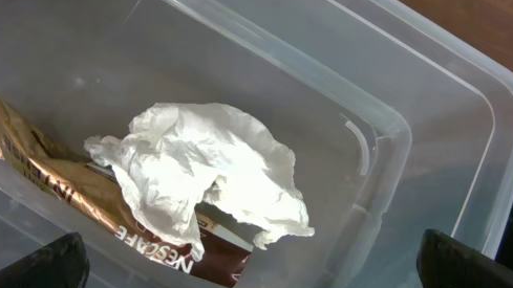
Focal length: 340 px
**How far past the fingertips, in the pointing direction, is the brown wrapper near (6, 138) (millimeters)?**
94 millimeters

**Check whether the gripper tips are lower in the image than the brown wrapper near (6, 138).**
yes

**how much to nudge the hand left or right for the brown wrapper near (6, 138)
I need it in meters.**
0.137 meters to the left

